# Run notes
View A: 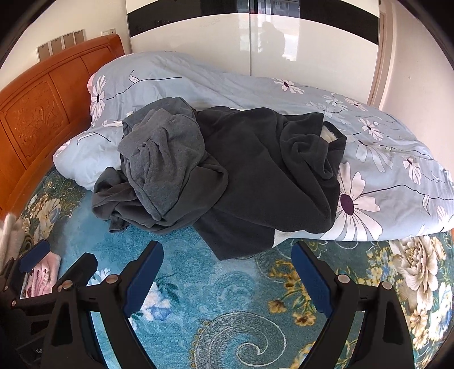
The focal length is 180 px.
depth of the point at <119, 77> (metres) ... 0.559
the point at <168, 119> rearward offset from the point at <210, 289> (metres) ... 0.066
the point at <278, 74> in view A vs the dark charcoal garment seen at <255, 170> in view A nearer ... dark charcoal garment seen at <255, 170> in view A
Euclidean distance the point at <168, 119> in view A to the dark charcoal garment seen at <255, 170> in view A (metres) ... 0.212
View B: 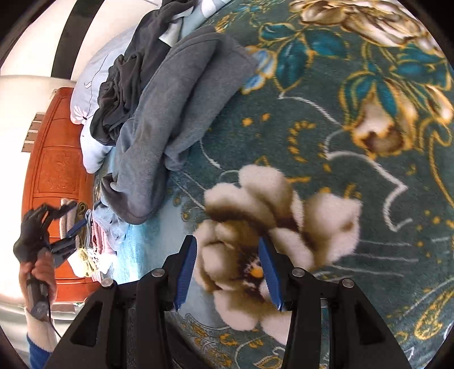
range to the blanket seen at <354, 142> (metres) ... 0.087
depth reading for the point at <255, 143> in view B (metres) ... 0.144
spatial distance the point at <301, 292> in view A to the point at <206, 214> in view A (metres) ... 0.225
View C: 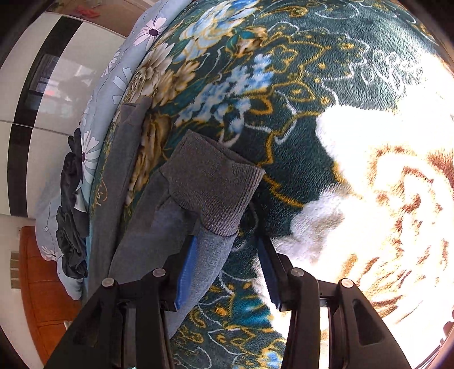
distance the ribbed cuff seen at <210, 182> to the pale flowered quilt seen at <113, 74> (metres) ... 0.516
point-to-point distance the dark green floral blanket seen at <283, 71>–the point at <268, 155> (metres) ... 0.084
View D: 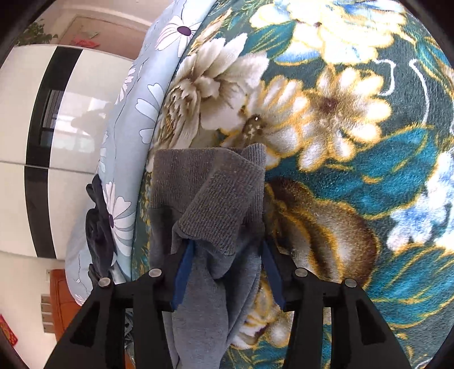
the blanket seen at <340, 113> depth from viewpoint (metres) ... 0.085
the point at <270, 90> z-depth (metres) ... 0.125
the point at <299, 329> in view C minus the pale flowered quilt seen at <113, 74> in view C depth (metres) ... -0.298
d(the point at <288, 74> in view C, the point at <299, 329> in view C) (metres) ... 0.173
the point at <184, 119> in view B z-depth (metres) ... 0.168
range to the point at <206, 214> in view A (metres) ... 0.318
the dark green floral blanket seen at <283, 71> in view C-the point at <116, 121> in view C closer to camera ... dark green floral blanket seen at <283, 71> in view C
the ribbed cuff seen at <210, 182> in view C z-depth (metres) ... 0.141
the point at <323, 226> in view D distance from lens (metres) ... 0.093
